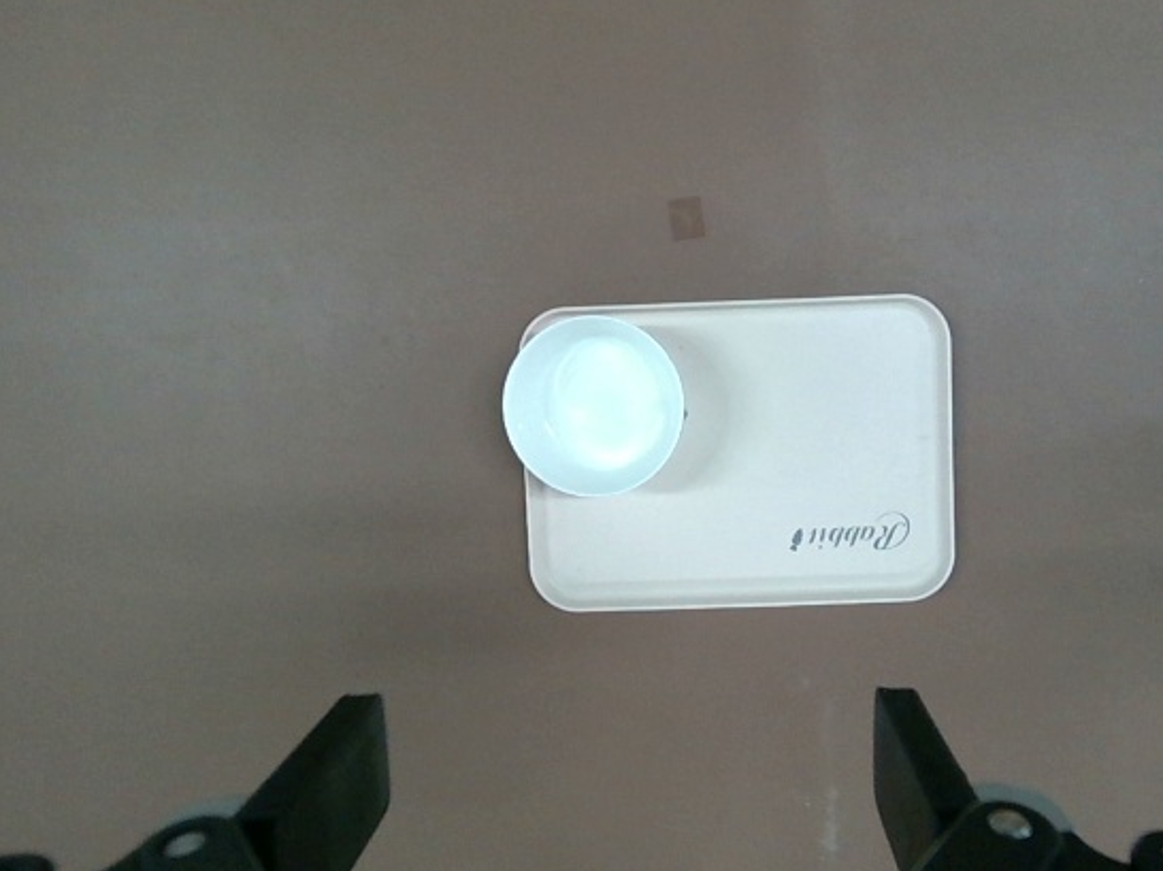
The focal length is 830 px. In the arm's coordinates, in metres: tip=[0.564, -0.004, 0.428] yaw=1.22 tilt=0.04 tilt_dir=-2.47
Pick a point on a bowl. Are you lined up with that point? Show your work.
Bowl: pixel (591, 386)
Where the gripper would land: (694, 441)
Error right in the picture ≈ -0.071 m
Error up in the picture ≈ 0.042 m
Picture right, in the arm's axes = (cos(yaw), sin(yaw)) = (cos(1.22), sin(1.22)) = (0.344, 0.939)
Picture up, in the arm's axes = (-sin(yaw), cos(yaw)) = (-0.939, 0.344)
Move = error right * picture right + error up * picture up = -0.071 * (0.344, 0.939) + 0.042 * (-0.939, 0.344) = (-0.064, -0.052) m
Goal = tip + move = (0.564, -0.004) + (-0.064, -0.052) = (0.500, -0.056) m
Distance to move = sqrt((-0.064)^2 + (-0.052)^2) = 0.082 m
Lined up (within 0.02 m)? 0.082 >= 0.02, so no
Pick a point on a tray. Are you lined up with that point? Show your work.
Tray: pixel (804, 490)
Where the gripper would land: (694, 441)
Error right in the picture ≈ 0.078 m
Error up in the picture ≈ -0.036 m
Picture right, in the arm's axes = (cos(yaw), sin(yaw)) = (cos(1.22), sin(1.22)) = (0.344, 0.939)
Picture up, in the arm's axes = (-sin(yaw), cos(yaw)) = (-0.939, 0.344)
Move = error right * picture right + error up * picture up = 0.078 * (0.344, 0.939) + (-0.036) * (-0.939, 0.344) = (0.061, 0.061) m
Goal = tip + move = (0.564, -0.004) + (0.061, 0.061) = (0.625, 0.057) m
Distance to move = sqrt(0.061^2 + 0.061^2) = 0.086 m
Lined up (within 0.02 m)? 0.086 >= 0.02, so no
